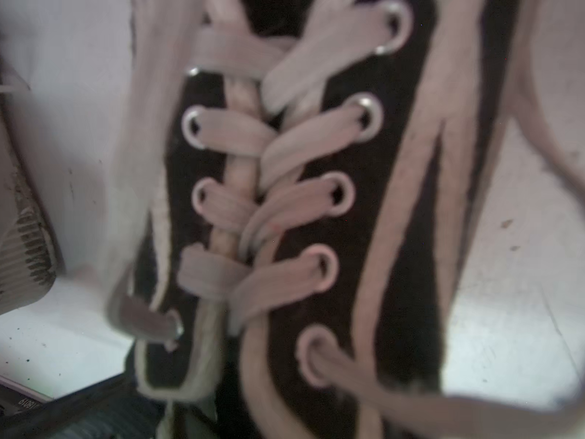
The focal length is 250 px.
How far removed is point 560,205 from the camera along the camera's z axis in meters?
0.08

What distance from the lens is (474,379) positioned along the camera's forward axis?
112 millimetres

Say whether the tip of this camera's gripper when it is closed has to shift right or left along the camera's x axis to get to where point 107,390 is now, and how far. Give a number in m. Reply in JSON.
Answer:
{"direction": "left", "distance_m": 0.065}

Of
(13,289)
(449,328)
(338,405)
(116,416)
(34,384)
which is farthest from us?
(34,384)

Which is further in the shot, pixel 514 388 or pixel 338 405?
pixel 514 388

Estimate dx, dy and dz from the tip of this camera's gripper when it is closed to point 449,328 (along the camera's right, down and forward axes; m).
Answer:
(0.067, -0.006, 0.012)

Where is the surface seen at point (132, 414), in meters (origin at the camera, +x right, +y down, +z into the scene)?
(-0.056, 0.064, 0.087)

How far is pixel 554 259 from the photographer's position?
8.8 cm

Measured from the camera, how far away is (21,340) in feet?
0.77

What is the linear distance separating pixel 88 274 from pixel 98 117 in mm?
104

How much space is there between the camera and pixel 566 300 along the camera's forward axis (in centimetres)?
9.1

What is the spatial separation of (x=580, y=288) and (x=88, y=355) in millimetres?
312

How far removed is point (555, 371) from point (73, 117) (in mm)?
252

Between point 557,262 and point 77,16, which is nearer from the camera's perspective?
point 557,262

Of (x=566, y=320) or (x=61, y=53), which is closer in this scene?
(x=566, y=320)

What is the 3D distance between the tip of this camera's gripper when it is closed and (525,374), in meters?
0.10

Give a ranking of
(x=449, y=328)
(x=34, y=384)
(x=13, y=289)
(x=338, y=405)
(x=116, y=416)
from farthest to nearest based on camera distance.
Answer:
(x=34, y=384) → (x=13, y=289) → (x=449, y=328) → (x=116, y=416) → (x=338, y=405)

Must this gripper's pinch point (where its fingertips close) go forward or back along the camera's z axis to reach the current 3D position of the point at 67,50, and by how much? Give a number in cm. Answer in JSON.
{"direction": "forward", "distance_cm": 2.4}

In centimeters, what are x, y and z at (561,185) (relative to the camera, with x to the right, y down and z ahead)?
(9.0, -1.1, 8.0)

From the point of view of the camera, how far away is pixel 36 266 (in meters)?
0.16

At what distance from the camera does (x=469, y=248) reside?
0.311 ft

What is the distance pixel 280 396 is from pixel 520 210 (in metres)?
0.10

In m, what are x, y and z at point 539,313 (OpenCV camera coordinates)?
(0.097, 0.034, 0.095)

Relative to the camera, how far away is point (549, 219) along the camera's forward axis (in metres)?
0.08

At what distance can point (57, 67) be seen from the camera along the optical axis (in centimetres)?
12.3

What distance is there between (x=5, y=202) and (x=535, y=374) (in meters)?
0.28
